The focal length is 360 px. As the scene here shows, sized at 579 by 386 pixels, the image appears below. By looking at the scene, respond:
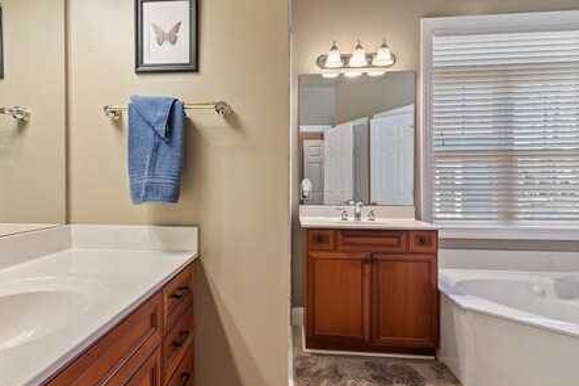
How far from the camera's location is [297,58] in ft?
9.84

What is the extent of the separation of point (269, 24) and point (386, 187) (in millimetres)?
1853

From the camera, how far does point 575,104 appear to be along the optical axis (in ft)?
9.95

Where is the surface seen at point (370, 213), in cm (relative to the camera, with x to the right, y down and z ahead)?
(62, 16, 297)

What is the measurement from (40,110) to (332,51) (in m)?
2.23

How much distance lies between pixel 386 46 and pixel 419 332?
212 cm

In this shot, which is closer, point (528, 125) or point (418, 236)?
point (418, 236)

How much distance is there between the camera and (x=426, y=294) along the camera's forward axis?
2.51 m

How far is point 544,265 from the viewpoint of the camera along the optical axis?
2969mm

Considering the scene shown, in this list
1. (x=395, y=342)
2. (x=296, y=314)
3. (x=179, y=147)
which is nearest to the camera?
(x=179, y=147)

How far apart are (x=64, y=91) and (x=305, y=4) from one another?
2178mm

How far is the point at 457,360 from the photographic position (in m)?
2.30

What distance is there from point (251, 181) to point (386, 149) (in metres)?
1.80

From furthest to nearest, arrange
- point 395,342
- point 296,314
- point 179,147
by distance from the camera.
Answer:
1. point 296,314
2. point 395,342
3. point 179,147

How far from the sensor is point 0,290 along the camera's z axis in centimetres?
91

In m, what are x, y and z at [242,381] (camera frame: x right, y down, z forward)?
(-0.20, 0.78, 1.48)

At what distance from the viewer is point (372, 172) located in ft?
9.86

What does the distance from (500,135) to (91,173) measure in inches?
115

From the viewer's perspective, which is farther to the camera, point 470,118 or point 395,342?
point 470,118

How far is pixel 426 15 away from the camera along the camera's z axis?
299 centimetres

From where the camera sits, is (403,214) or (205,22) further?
(403,214)

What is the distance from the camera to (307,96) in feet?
9.90

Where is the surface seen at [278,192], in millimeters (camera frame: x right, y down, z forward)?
(-51, -2, 1484)
